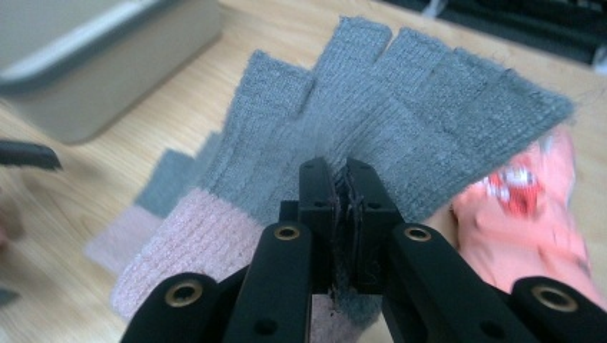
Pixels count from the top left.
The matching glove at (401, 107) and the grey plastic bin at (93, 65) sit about 29.1 cm from each other.
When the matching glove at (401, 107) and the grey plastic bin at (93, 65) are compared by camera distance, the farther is the grey plastic bin.
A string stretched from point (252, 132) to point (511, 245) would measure 19.4 cm.
